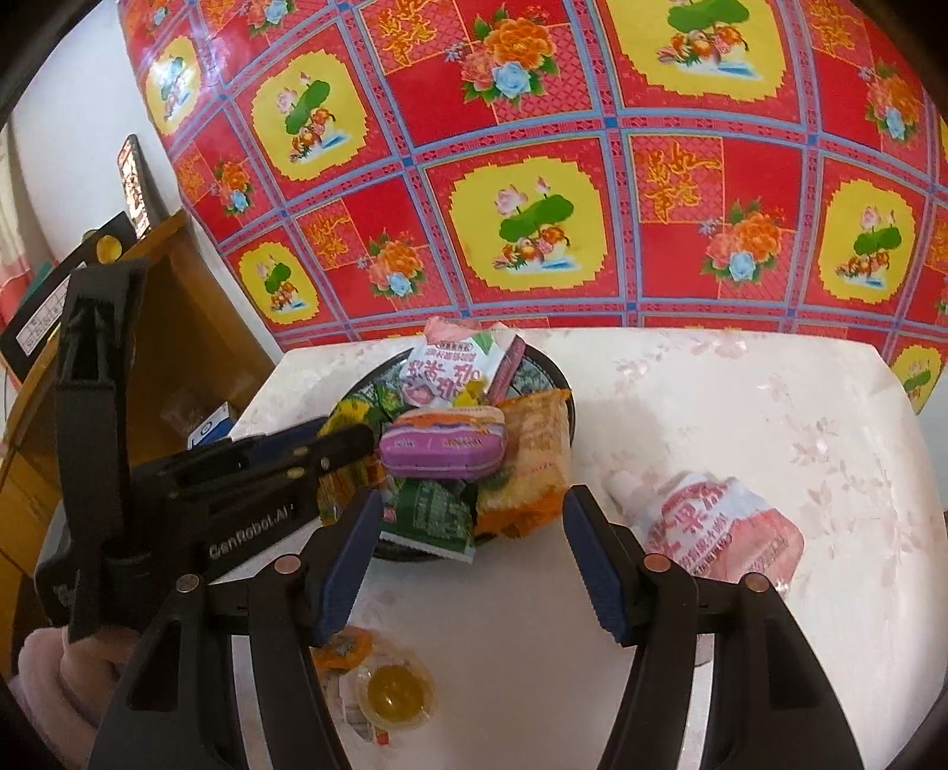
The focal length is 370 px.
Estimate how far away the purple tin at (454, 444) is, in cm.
17.0
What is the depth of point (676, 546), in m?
0.121
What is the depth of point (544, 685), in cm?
12.1
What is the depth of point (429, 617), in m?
0.159
